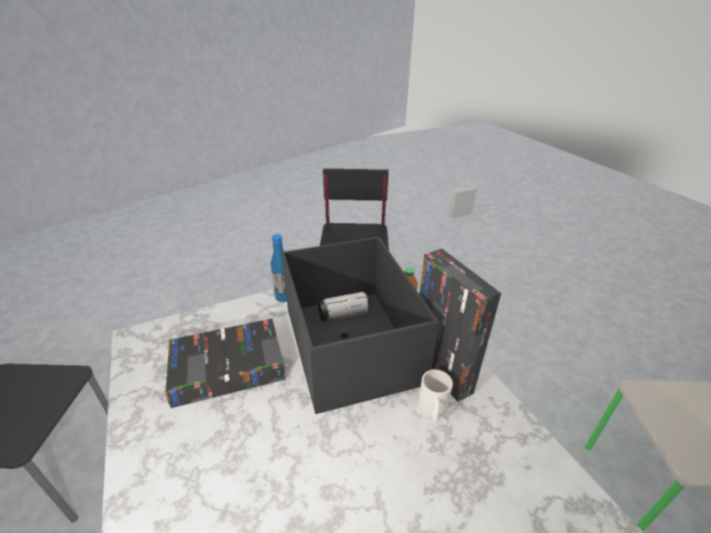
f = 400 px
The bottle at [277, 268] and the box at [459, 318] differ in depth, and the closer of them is the box.
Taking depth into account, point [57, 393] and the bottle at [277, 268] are 1.119 meters apart.
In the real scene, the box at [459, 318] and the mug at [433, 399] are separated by 0.198 meters, point to point.
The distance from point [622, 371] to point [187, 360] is 2.355 meters.
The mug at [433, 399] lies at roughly 0.918 meters from the camera.
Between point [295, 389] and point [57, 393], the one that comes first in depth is point [295, 389].
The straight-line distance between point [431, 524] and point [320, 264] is 0.712 meters.
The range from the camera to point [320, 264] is 1.205 meters.
